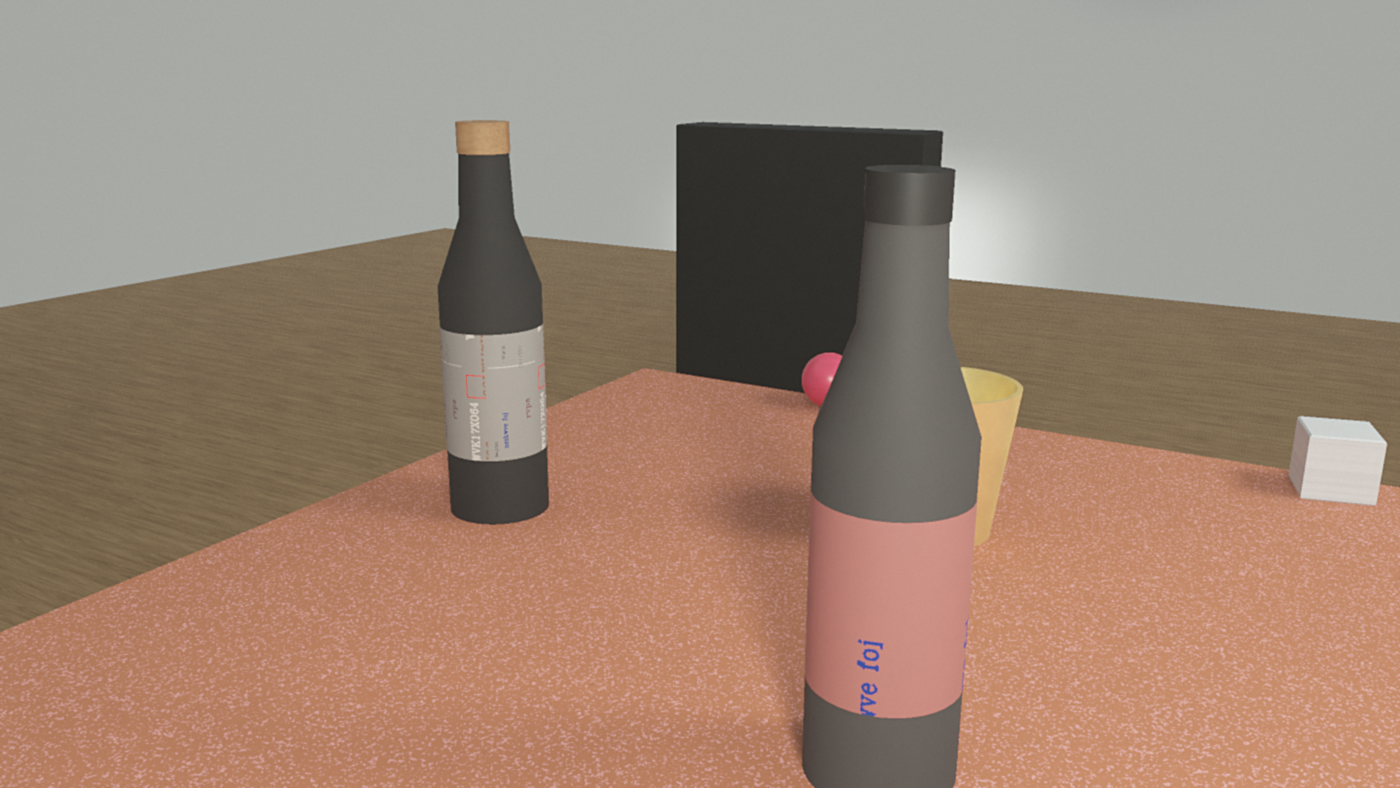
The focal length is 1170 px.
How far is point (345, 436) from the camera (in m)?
3.092
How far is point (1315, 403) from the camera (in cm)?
342.2
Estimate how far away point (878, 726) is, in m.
0.419
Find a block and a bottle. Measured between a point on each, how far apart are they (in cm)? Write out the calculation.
Block: at (1337, 460), depth ≈ 72.3 cm
Bottle: at (892, 510), depth ≈ 39.6 cm
Gap in the image plane ≈ 32.9 cm
Depth gap = 72.3 − 39.6 = 32.7 cm
Straight-line distance = √(gap in the image plane² + depth gap²) = √(32.9² + 32.7²) = 46.4 cm
